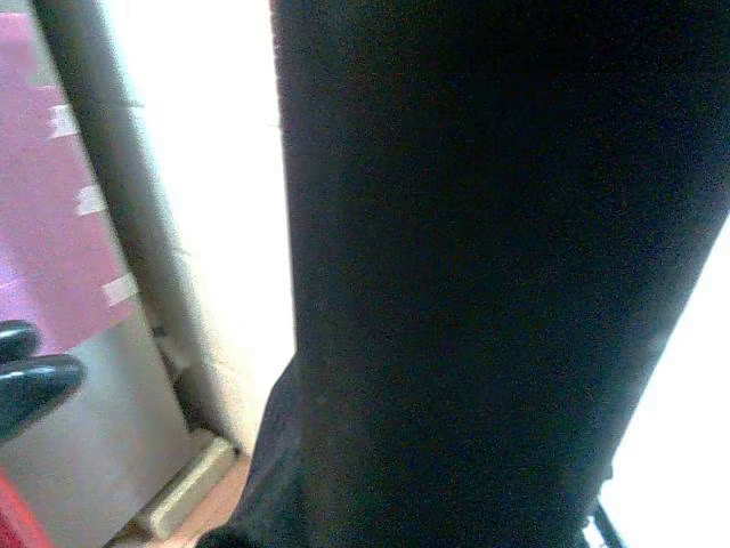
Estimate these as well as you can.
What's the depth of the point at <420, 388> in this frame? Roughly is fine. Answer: Around 6 cm.
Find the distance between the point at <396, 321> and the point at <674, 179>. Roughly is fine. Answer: Around 4 cm.
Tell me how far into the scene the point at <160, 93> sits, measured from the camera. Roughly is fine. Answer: Around 59 cm.
